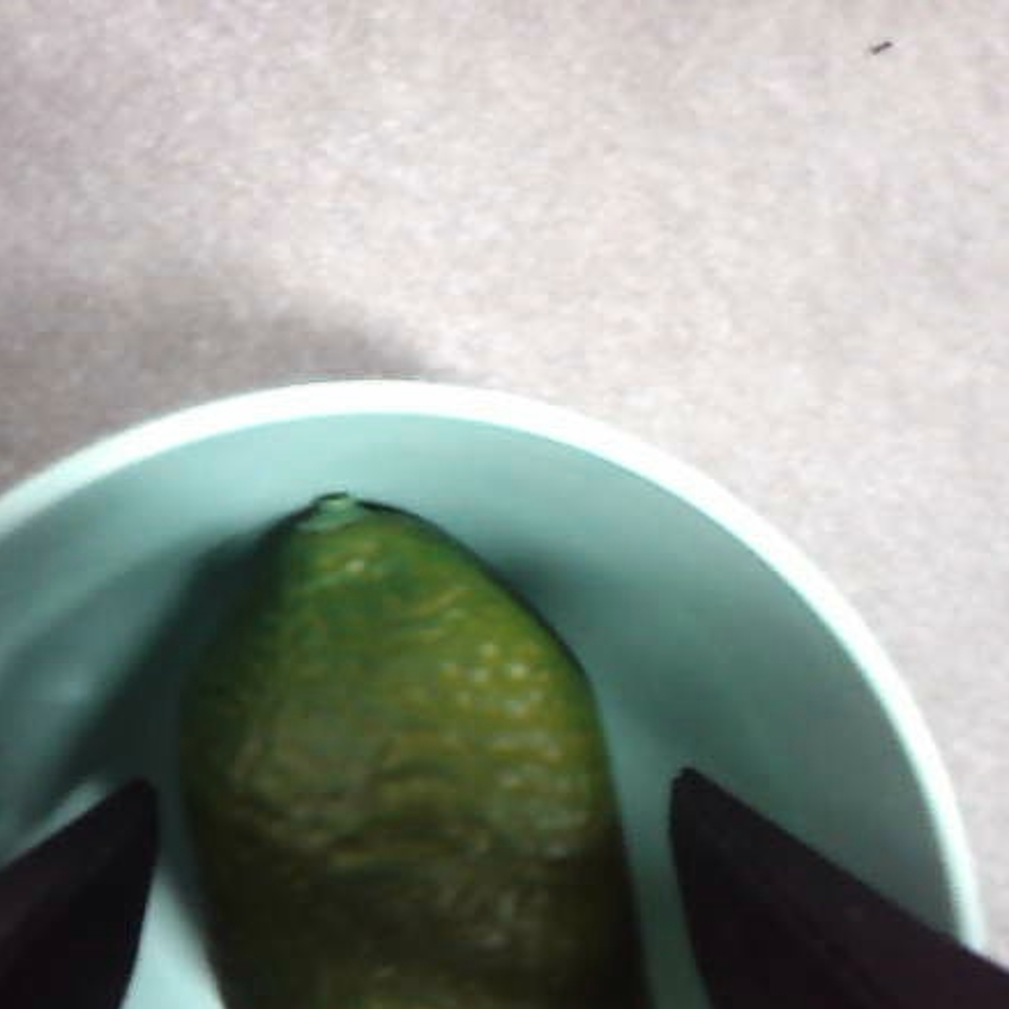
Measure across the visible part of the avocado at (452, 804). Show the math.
Physical span ~ 4.5 cm
Edges: (196, 848), (608, 779)
Span in the image = sqrt((608 - 196)**2 + (848 - 779)**2) = 418 px
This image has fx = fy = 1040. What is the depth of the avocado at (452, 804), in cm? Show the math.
Distance from the camera = focal length * physical span / span in the image = 1040 * 4.5 / 418 = 11.2 cm
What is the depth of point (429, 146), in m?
0.165
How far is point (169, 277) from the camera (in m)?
0.158
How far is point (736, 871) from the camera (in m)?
0.100
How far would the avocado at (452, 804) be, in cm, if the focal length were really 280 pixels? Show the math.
Distance from the camera = focal length * physical span / span in the image = 280 * 4.5 / 418 = 3.0 cm
